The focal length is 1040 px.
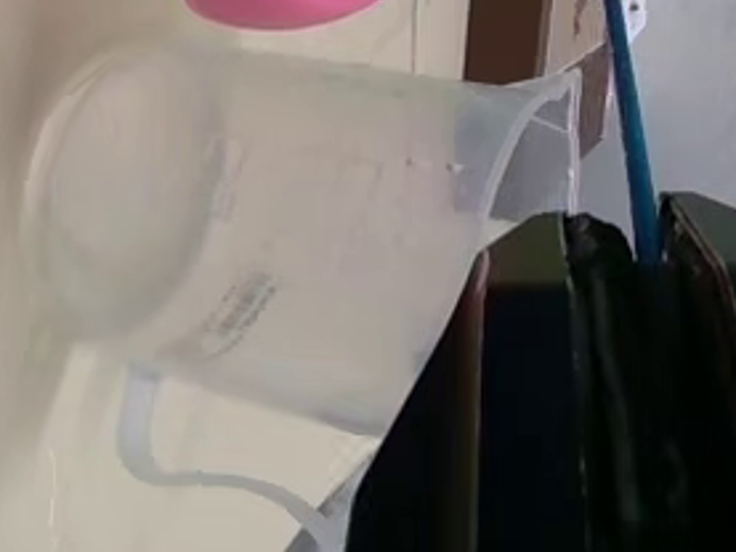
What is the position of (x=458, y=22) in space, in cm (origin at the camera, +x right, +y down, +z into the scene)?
(4.1, -11.5, 46.5)

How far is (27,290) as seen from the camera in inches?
10.88

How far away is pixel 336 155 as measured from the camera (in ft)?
0.761

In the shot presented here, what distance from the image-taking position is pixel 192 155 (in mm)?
242

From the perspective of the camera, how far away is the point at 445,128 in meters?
0.223

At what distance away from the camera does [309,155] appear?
23.3 cm

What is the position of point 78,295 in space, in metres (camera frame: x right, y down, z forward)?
(-0.067, 0.004, 0.262)

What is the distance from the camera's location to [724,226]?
7.8 centimetres

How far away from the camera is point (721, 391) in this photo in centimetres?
6.4

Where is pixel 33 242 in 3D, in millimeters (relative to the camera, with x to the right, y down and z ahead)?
(-79, -9, 266)

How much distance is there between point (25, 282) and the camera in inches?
10.80

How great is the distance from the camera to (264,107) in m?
0.239
